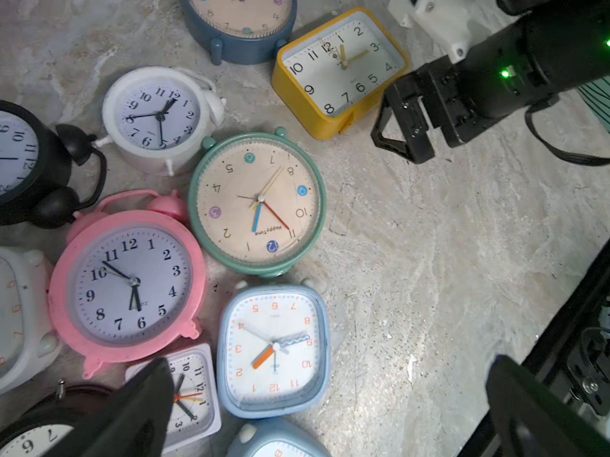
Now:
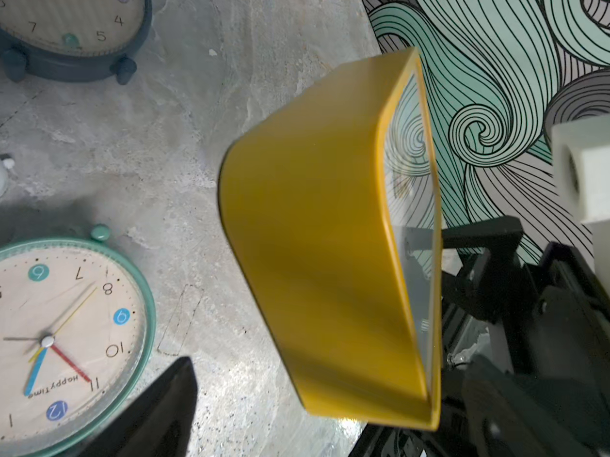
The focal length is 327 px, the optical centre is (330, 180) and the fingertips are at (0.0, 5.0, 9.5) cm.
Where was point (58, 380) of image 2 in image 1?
[270, 227]
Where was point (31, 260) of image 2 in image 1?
[244, 149]
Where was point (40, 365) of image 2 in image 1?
[259, 214]
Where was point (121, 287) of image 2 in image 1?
[299, 172]
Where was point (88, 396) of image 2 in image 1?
[290, 240]
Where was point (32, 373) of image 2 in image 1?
[255, 219]
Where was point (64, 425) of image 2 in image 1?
[278, 256]
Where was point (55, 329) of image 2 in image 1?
[263, 192]
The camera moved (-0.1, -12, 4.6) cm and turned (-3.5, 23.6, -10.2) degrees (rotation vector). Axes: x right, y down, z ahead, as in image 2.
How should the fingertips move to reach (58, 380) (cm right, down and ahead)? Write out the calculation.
Match in image 1: (270, 227)
Lens distortion: small
Without the rotation = (270, 227) rotated by (3.5, -23.6, 10.2) degrees = (104, 187)
Disparity in y = 187 - 380 = -193 px
Pixels from centre = 187 - 180 = 7 px
Depth = (focal length × move down - pixels from centre × move ahead) / disparity = (327 × (-12) - 7 × 4.6) / (-193) = (-3924 - 32.2) / (-193) = -3956.2 / (-193) = 20.5 cm
Right of the camera ≈ -17.2 cm
Down from the camera ≈ 11.8 cm
Offset = (right, down, depth) - fingertips = (-17.2, 11.8, 20.5) - (0.0, 5.0, 9.5) = (-17.2, 6.8, 11.0) cm
Between the fingers? no
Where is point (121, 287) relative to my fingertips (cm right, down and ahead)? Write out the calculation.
Match in image 1: (299, 172)
Lens distortion: small
Without the rotation = (299, 172) rotated by (3.5, -23.6, 10.2) degrees = (153, 130)
Disparity in y = 130 - 287 = -157 px
Pixels from centre = 130 - 180 = -50 px
Depth = (focal length × move down - pixels from centre × move ahead) / disparity = (327 × (-12) - (-50) × 4.6) / (-157) = (-3924 - (-230)) / (-157) = -3694 / (-157) = 23.5 cm
Right of the camera ≈ -15.0 cm
Down from the camera ≈ 7.2 cm
Offset = (right, down, depth) - fingertips = (-15.0, 7.2, 23.5) - (0.0, 5.0, 9.5) = (-15.0, 2.2, 14.0) cm
Between the fingers? no
